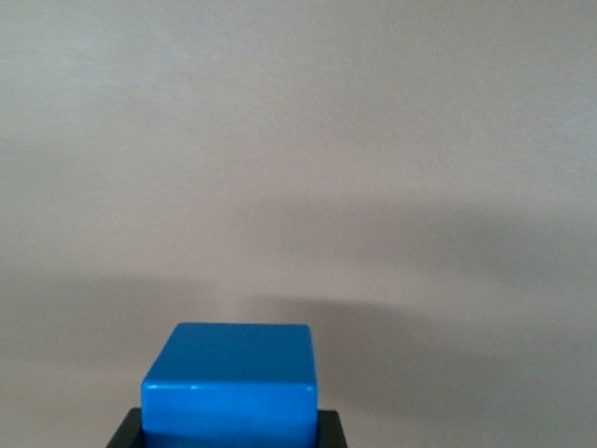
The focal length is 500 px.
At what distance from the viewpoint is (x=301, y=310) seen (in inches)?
10.38

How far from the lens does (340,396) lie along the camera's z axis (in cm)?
27.1

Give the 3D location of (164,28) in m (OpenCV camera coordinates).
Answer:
(-0.065, -0.094, 0.241)

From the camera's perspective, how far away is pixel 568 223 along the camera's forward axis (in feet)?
0.84

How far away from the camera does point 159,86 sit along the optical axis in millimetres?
246

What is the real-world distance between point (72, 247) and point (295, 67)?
0.15 m

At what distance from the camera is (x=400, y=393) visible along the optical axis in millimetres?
271

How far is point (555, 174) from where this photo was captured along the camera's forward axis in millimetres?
251

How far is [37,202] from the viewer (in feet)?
0.84

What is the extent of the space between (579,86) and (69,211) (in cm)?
26.0

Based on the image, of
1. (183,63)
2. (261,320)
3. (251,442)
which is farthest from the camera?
(261,320)

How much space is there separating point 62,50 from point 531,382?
29.8cm

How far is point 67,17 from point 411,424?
0.28 meters

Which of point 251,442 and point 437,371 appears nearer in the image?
point 251,442

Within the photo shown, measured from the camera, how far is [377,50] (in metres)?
0.24

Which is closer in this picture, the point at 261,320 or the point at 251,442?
the point at 251,442

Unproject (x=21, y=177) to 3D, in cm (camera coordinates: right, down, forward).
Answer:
(-14.6, -2.5, 25.3)

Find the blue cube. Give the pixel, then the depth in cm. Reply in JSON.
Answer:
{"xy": [229, 428], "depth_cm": 12.8}
